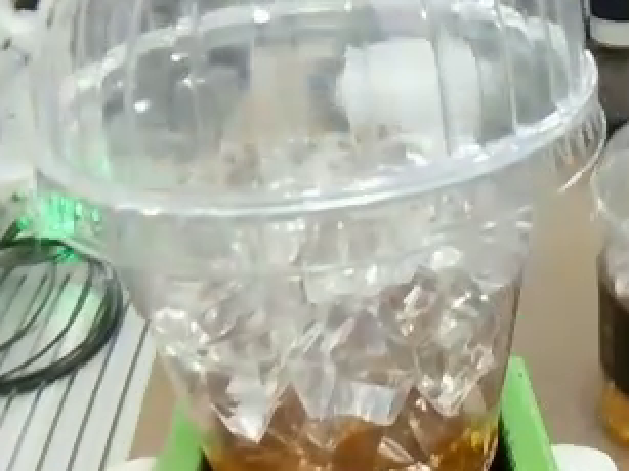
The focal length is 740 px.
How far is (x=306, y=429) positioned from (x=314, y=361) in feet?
0.041

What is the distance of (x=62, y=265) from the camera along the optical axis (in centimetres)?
80.9

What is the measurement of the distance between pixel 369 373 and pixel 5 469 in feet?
1.919

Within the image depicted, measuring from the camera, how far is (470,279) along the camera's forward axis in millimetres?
90

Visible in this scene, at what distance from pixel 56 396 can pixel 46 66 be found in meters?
0.622

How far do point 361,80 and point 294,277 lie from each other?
2.3cm

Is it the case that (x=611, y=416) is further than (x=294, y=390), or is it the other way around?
(x=611, y=416)

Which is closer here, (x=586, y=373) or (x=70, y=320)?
(x=586, y=373)

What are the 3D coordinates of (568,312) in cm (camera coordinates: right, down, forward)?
(16.0, 5.1, 45.2)

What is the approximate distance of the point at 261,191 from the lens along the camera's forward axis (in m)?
0.080

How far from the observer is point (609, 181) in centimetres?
29.2

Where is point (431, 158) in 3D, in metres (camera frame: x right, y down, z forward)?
(0.013, -0.008, 0.080)

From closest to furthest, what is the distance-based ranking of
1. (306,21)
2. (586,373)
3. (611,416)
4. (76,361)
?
(306,21), (611,416), (586,373), (76,361)

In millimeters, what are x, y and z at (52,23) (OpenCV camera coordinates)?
(-34, -26, 88)

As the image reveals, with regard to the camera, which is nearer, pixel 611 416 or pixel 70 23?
pixel 70 23

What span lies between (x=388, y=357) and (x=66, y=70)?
0.176ft

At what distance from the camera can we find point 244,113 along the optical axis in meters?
0.081

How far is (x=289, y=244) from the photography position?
8.2 centimetres

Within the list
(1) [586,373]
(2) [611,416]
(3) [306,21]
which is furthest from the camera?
(1) [586,373]

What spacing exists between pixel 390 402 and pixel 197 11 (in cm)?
5.5

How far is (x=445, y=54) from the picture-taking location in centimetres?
7.9

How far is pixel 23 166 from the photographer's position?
0.800m

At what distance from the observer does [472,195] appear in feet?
0.267
